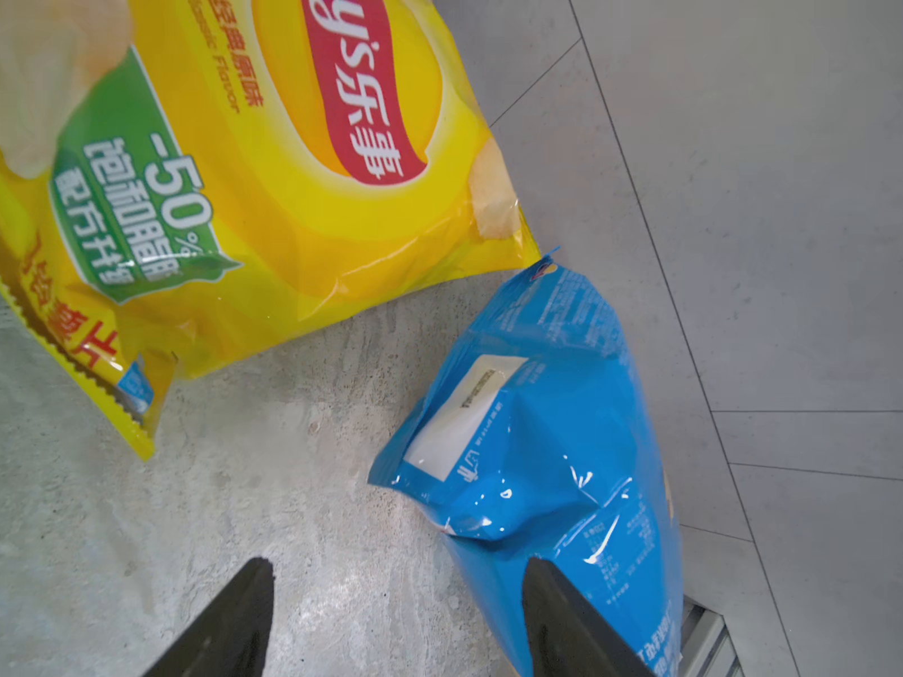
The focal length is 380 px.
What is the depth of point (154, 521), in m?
0.15
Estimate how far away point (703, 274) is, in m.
0.23
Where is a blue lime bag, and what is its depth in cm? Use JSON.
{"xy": [525, 459], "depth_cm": 13.7}
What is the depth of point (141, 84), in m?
0.10
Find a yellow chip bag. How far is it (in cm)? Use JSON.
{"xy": [209, 172], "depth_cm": 10.6}
